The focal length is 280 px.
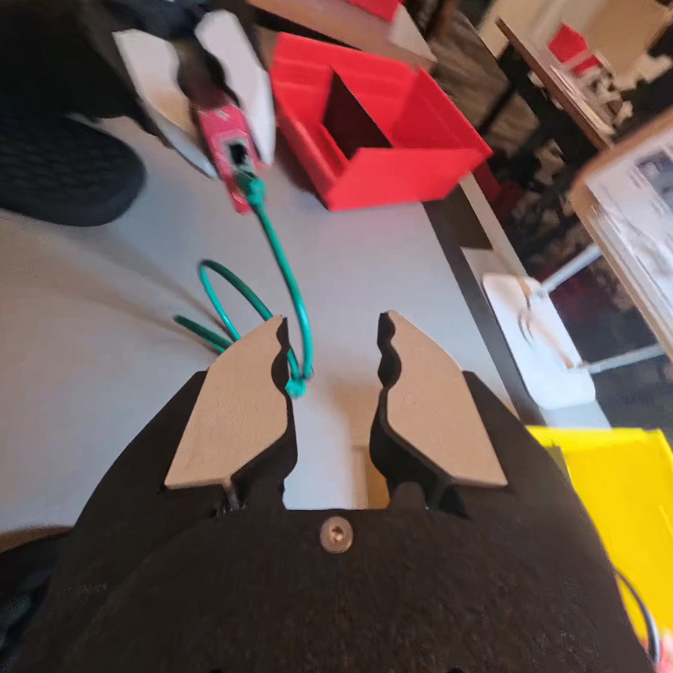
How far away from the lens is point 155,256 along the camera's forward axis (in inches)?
11.32

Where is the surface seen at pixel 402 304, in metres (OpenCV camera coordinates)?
(0.092, -0.044, 0.389)

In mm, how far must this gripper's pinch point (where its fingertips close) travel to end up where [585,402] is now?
508

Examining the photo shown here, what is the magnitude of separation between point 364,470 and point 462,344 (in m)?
0.229

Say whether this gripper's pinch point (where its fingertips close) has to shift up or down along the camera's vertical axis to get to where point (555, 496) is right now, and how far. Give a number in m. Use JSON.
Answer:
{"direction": "down", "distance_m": 0.042}

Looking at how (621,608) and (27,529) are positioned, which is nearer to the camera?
(621,608)

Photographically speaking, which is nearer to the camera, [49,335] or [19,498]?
[19,498]

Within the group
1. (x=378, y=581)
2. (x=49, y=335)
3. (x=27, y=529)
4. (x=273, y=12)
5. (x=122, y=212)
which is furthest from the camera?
(x=273, y=12)

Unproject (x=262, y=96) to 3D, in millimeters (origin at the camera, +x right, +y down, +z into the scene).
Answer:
(-47, -150, 177)

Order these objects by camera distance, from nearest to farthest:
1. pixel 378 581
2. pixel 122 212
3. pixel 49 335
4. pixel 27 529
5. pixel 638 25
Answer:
pixel 378 581, pixel 27 529, pixel 49 335, pixel 122 212, pixel 638 25

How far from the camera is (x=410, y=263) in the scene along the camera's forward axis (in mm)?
430

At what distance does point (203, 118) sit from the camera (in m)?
0.152

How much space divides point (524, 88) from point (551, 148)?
4.286 ft

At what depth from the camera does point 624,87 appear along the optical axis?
1521mm

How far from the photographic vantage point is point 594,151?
132.6 cm

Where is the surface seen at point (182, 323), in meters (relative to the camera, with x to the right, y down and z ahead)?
(-0.142, -0.012, 0.259)

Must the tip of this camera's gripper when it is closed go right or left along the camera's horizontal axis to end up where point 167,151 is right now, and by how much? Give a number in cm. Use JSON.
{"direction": "left", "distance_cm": 20.8}

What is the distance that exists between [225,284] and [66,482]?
203mm

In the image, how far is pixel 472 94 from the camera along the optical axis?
3.093 meters

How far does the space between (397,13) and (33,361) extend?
108.1cm

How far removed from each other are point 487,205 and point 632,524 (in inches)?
22.20

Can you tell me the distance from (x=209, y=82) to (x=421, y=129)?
1.509ft

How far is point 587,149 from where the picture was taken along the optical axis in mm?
1341

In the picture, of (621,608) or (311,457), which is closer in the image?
(621,608)

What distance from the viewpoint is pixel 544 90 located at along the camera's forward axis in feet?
5.029

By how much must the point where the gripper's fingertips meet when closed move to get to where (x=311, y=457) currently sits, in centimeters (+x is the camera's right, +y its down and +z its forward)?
(-2.3, 12.1, 11.9)

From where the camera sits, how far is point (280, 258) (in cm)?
18.1
